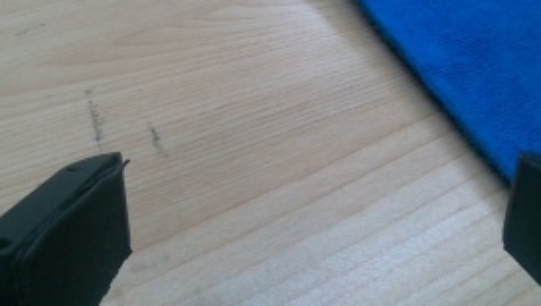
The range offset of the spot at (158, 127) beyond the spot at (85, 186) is 9.4 centimetres.
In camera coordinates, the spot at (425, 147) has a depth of 16.6 centimetres.
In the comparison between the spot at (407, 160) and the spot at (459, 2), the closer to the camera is the spot at (407, 160).
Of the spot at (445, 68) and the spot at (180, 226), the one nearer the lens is the spot at (180, 226).
